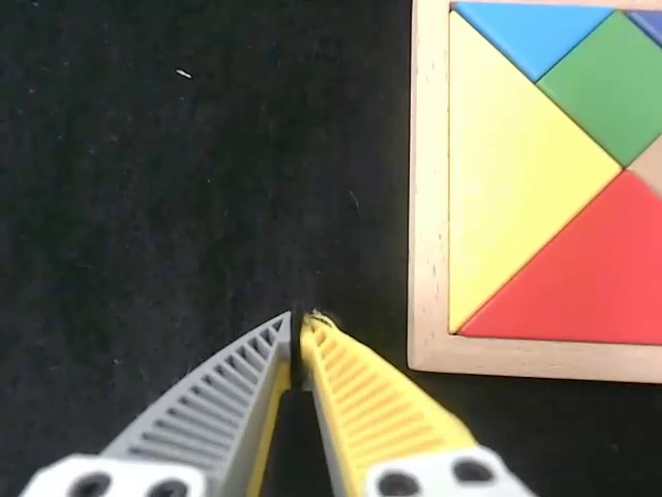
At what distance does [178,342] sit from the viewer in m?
0.137

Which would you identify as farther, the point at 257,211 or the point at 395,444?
the point at 257,211

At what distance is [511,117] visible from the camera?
0.451 feet

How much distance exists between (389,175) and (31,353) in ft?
0.385

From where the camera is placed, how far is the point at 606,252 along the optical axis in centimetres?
13.2

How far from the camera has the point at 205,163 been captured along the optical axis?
14.3 cm

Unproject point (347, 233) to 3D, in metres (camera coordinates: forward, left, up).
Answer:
(0.139, -0.008, 0.003)

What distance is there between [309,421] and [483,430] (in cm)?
4.8

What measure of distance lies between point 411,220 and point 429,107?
3.4cm

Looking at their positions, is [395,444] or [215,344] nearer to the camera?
[395,444]

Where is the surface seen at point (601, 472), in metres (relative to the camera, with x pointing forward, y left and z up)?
(0.129, -0.077, -0.063)

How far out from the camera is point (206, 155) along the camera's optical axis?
0.143 m

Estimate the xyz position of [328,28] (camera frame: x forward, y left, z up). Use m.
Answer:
(0.147, -0.003, 0.066)

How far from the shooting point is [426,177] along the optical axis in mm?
137

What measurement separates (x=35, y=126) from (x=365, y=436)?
0.135m

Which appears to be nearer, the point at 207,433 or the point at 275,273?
the point at 207,433

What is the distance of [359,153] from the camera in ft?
0.464

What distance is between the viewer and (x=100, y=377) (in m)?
0.137

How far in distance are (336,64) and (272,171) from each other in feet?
0.127

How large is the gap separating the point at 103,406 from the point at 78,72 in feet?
0.334

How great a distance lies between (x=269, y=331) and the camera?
4.54 inches
